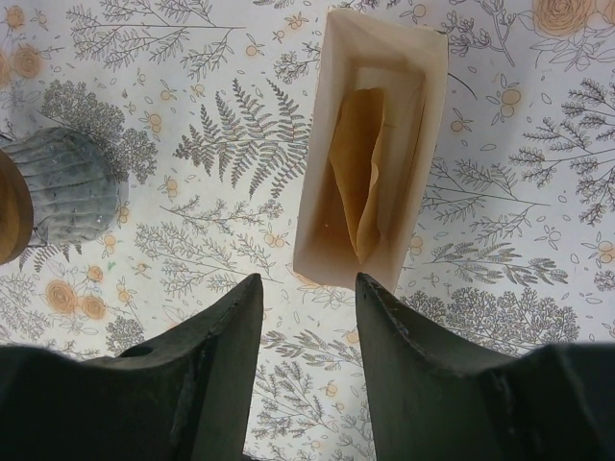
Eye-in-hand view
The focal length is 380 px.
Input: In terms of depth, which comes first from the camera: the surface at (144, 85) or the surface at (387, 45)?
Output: surface at (387, 45)
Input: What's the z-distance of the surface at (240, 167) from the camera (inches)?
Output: 13.2
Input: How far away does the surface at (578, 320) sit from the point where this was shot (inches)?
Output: 12.0
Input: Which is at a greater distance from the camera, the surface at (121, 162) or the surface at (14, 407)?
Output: surface at (121, 162)
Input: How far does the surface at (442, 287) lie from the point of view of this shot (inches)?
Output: 12.7
